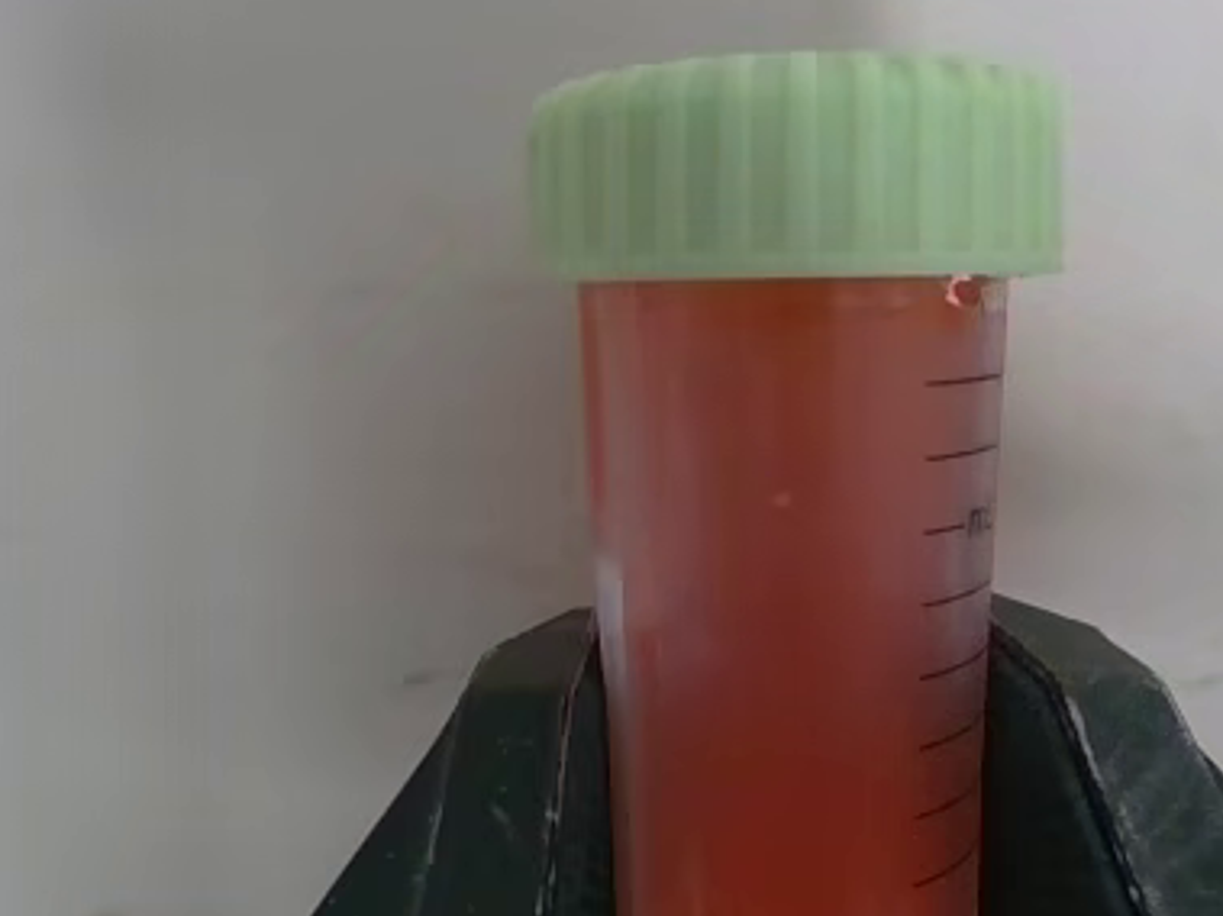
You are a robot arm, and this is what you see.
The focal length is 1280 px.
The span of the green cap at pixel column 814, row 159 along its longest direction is 3.1 cm.
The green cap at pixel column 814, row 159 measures 1.1 cm across.
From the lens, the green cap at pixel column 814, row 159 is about 6.7 cm away.
